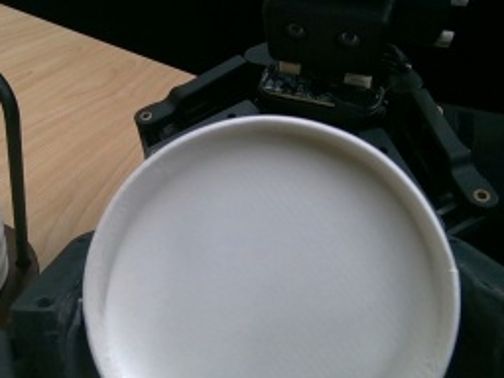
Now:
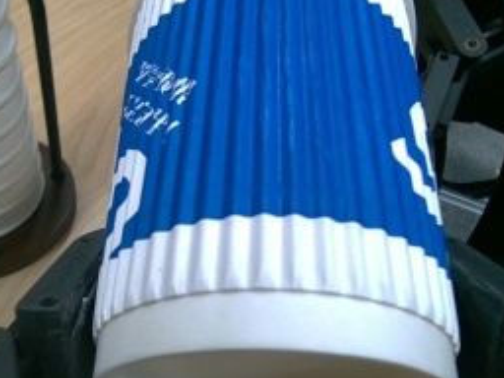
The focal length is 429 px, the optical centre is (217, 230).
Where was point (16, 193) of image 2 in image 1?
out of view
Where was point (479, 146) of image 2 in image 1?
hidden
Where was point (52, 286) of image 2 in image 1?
on the gripper
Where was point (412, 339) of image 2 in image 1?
out of view
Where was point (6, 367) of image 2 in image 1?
on the gripper
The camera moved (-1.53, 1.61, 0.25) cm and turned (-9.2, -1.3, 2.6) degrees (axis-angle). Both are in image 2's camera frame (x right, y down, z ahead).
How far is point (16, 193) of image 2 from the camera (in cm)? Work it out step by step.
In image 1: out of view, so can't triangulate
Depth by eye ~ 21.7 cm
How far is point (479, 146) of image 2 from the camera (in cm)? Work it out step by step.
In image 1: hidden, so can't triangulate
Depth by eye ~ 149.5 cm
